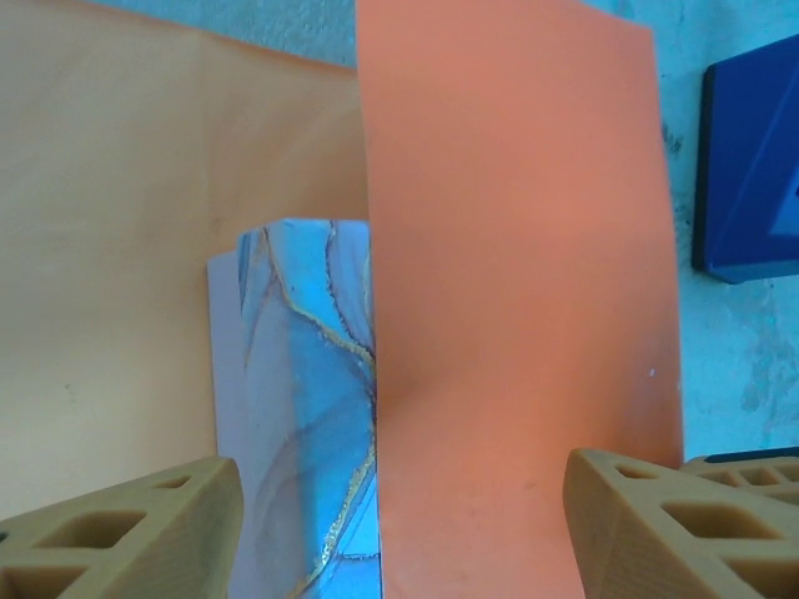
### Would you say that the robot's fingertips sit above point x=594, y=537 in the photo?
Yes.

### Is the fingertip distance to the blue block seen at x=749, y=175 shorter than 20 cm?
no

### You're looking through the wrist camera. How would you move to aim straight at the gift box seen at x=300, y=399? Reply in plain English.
1.9 cm to the left and 1.4 cm up in the gripper's frame.

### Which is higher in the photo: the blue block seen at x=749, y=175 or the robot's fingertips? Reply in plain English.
The blue block seen at x=749, y=175 is higher in the photo.

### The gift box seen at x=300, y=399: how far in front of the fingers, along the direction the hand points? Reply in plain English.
I'd say 0.5 cm.

